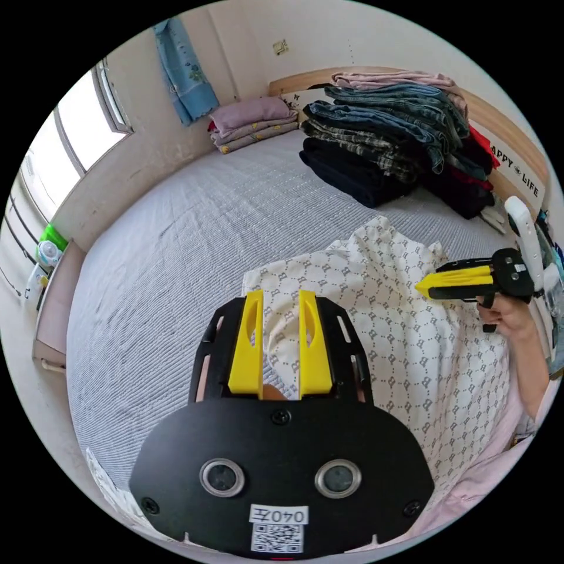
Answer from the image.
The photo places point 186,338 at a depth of 284 mm.
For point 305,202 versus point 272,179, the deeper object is point 272,179.
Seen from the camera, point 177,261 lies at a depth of 417 mm.
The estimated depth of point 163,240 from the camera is 502 mm.
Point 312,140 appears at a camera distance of 424 mm.
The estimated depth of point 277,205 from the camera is 446 mm.
